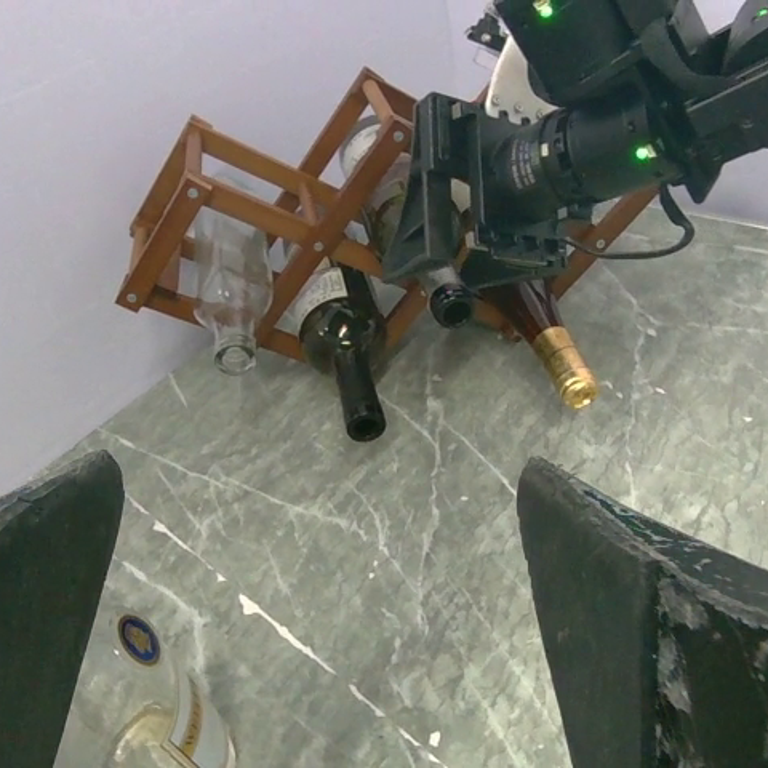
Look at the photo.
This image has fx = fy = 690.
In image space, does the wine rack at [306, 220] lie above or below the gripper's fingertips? above
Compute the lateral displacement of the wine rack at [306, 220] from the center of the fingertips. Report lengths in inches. 1.1 to the left
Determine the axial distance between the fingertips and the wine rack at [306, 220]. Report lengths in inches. 14.8
